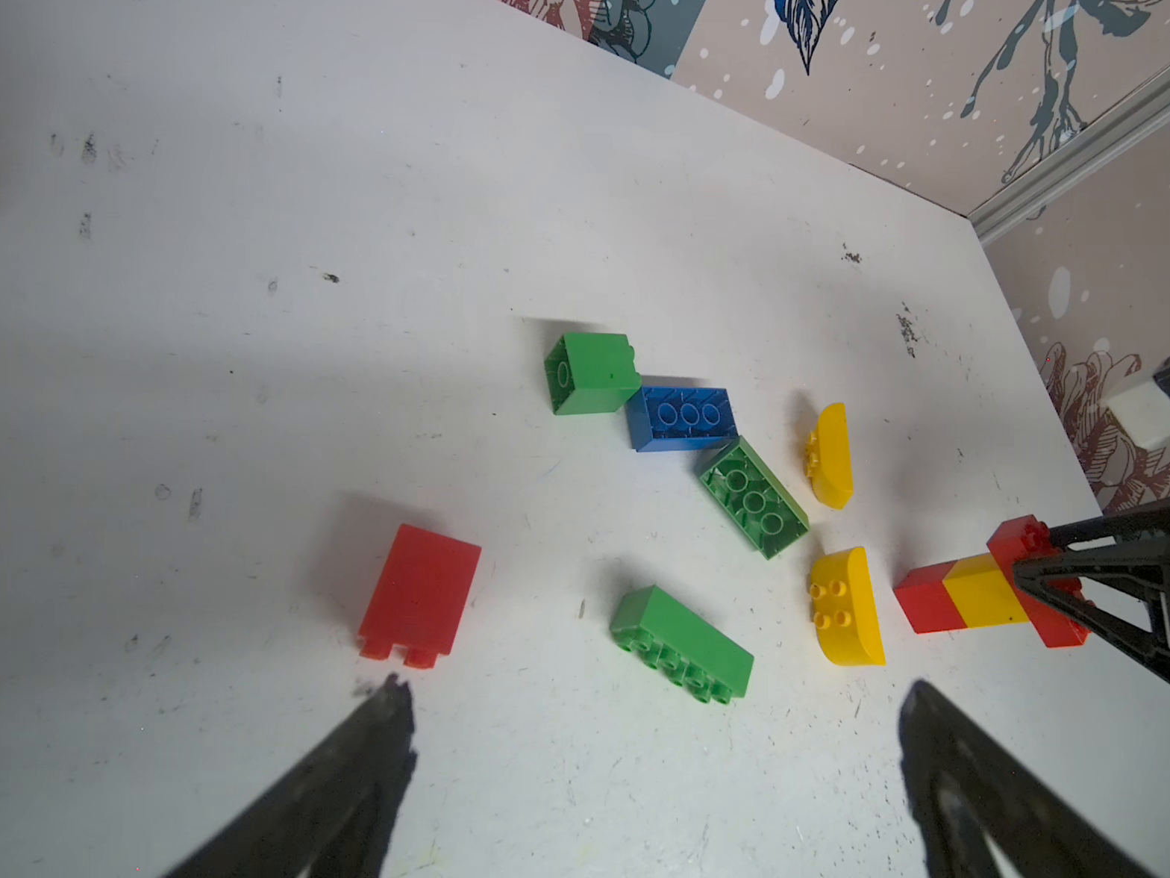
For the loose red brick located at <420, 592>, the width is 3.1 centimeters.
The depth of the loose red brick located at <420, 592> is 18.5 centimeters.
